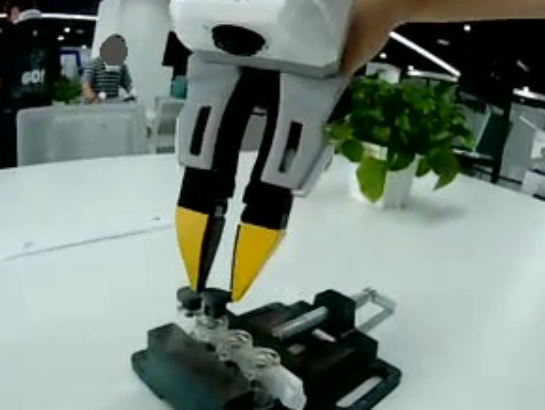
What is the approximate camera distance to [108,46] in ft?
11.595

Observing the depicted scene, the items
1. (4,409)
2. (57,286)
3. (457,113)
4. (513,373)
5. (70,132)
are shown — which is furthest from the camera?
(70,132)

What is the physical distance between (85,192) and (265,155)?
59.9cm

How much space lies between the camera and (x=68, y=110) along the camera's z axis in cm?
108.5

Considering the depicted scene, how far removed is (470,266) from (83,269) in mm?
528

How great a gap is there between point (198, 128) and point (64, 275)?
26.7 centimetres

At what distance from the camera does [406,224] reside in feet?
2.337

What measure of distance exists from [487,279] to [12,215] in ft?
2.394

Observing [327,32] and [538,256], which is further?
[538,256]

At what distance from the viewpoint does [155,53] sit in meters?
4.614

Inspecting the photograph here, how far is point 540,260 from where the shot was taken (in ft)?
2.054

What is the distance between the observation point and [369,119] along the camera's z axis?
0.766m

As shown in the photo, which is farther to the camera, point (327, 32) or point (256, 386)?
point (256, 386)

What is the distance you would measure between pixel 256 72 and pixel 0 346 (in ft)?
0.890

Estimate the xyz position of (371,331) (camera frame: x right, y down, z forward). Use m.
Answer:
(0.089, 0.113, 0.336)

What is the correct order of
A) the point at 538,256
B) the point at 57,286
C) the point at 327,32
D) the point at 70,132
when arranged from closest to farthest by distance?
the point at 327,32 → the point at 57,286 → the point at 538,256 → the point at 70,132

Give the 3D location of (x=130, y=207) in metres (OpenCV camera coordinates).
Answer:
(-0.231, -0.001, 0.620)

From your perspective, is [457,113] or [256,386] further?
[457,113]

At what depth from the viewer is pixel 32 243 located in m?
0.439

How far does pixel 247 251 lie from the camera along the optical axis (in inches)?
8.10

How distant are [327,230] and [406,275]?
16.8cm

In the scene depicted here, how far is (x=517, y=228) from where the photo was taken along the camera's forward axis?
0.852 m

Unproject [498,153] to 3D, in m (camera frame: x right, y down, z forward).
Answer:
(1.171, -0.315, 1.840)
